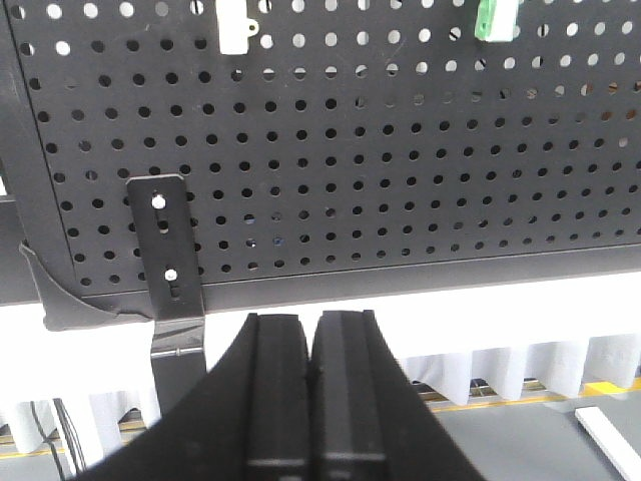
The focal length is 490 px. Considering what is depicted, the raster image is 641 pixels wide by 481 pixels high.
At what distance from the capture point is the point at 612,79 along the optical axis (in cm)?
28.1

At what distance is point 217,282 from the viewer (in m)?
0.300

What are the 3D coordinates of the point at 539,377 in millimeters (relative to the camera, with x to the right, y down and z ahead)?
(625, 436, 1356)

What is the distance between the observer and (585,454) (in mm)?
1186

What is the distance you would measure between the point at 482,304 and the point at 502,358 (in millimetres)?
1082

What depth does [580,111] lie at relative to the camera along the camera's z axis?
0.937 ft

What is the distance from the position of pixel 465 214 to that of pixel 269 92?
0.140 m

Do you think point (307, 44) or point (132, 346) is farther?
point (132, 346)

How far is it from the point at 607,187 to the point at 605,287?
0.067 meters

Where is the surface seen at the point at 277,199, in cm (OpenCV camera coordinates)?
(-1.8, -1.0, 28.2)

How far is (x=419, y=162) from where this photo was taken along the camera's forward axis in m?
0.284

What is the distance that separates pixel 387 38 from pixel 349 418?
218 mm

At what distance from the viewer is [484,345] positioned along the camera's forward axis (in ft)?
1.010

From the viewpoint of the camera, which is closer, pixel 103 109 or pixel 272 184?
pixel 103 109

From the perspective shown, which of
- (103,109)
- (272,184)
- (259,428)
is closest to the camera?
(259,428)

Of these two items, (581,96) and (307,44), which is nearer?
(307,44)

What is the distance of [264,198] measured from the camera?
28.1cm

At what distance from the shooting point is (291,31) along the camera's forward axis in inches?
9.68

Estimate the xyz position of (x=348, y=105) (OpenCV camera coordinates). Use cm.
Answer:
(2.0, -6.0, 26.5)

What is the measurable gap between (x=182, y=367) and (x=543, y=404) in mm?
1328

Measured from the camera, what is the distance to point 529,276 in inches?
12.98

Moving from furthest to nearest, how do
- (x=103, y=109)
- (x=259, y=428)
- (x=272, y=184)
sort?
(x=272, y=184)
(x=103, y=109)
(x=259, y=428)

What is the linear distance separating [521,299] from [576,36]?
0.159 metres
